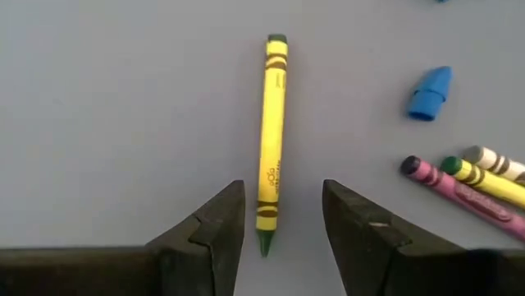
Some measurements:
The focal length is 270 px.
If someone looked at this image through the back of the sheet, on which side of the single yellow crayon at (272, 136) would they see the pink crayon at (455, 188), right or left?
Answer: Left.
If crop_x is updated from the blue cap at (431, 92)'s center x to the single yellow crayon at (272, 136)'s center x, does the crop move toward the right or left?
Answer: Left.
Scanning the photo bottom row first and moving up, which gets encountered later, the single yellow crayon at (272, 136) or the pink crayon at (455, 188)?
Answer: The single yellow crayon.
